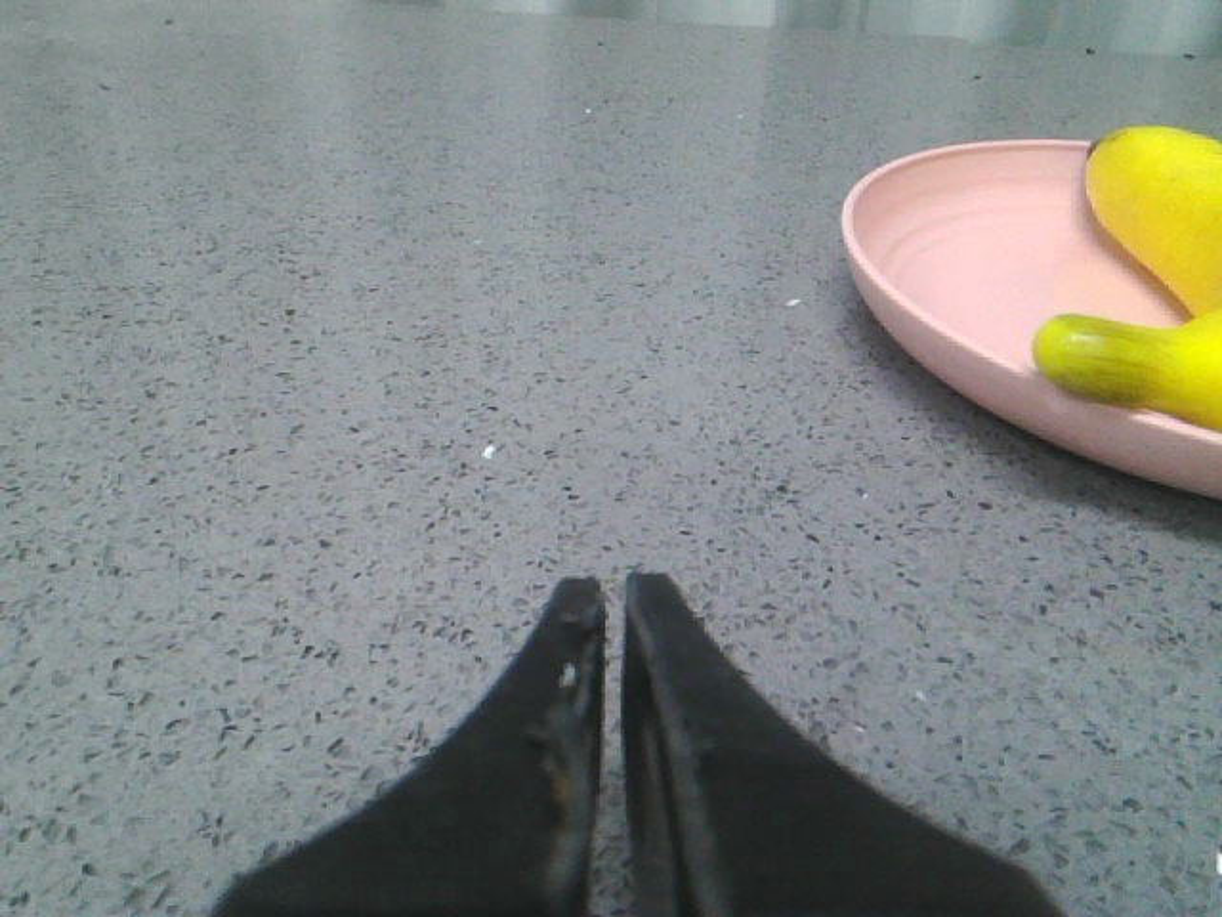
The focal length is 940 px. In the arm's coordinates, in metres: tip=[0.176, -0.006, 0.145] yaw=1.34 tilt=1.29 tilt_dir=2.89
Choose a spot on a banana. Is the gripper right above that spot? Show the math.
Banana: pixel (1146, 365)
Spot straight below the gripper: (578, 863)
Gap right in the image ≈ 0.108 m
Gap up in the image ≈ 0.085 m
Image right, in the arm's axes = (cos(yaw), sin(yaw)) = (cos(1.34), sin(1.34)) = (0.229, 0.973)
Image up, in the arm's axes = (-sin(yaw), cos(yaw)) = (-0.973, 0.229)
Move = gap right × image right + gap up × image up = 0.108 × (0.229, 0.973) + 0.085 × (-0.973, 0.229) = (-0.058, 0.125) m
New position = tip + move = (0.176, -0.006) + (-0.058, 0.125) = (0.118, 0.119) m
Distance to move = √((-0.058)² + 0.125²) = 0.138 m
Lined up (within 0.02 m)? 0.138 ≥ 0.02, so no
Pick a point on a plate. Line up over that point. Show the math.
Plate: pixel (955, 251)
Spot straight below the gripper: (578, 863)
Gap right in the image ≈ 0.119 m
Gap up in the image ≈ 0.208 m
Image right, in the arm's axes = (cos(yaw), sin(yaw)) = (cos(1.34), sin(1.34)) = (0.229, 0.973)
Image up, in the arm's axes = (-sin(yaw), cos(yaw)) = (-0.973, 0.229)
Move = gap right × image right + gap up × image up = 0.119 × (0.229, 0.973) + 0.208 × (-0.973, 0.229) = (-0.175, 0.163) m
New position = tip + move = (0.176, -0.006) + (-0.175, 0.163) = (0.001, 0.157) m
Distance to move = √((-0.175)² + 0.163²) = 0.239 m
Lined up to begin with (within 0.02 m)? 0.239 ≥ 0.02, so no
